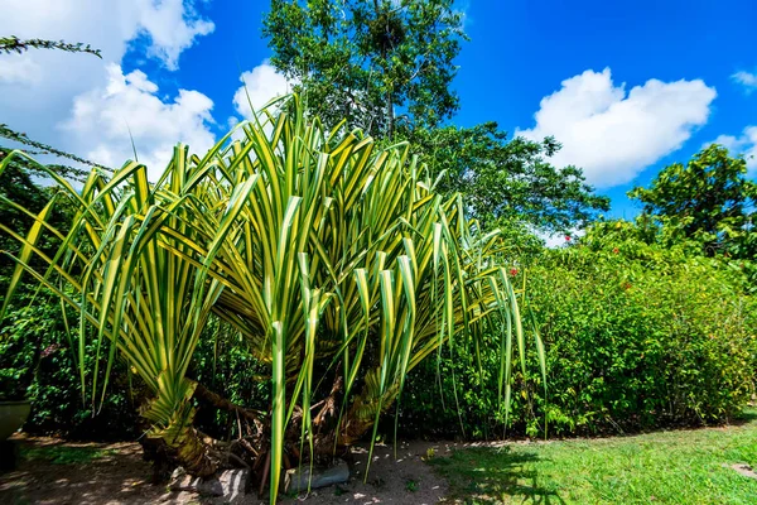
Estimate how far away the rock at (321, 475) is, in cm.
237.9
